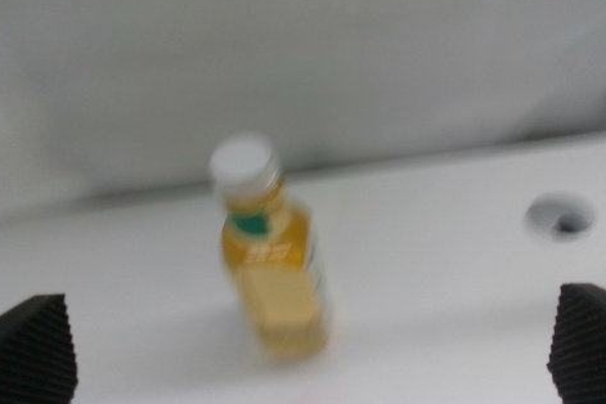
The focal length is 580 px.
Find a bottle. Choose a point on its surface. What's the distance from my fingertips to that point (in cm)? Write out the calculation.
Where the fingertips would meet: pixel (324, 333), depth ≈ 11.9 cm
Bottle: pixel (269, 256), depth ≈ 35.5 cm
Ahead = object depth - fingertip depth = 35.5 - 11.9 = 23.6 cm
Right of the fingertips ≈ -1.9 cm
Down from the fingertips ≈ 1.7 cm
Total distance = √(ahead² + right² + down²) = √(23.6² + (-1.9)² + 1.7²) = 23.7 cm
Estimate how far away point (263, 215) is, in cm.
33.2
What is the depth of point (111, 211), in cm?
60.8
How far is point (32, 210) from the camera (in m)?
0.628
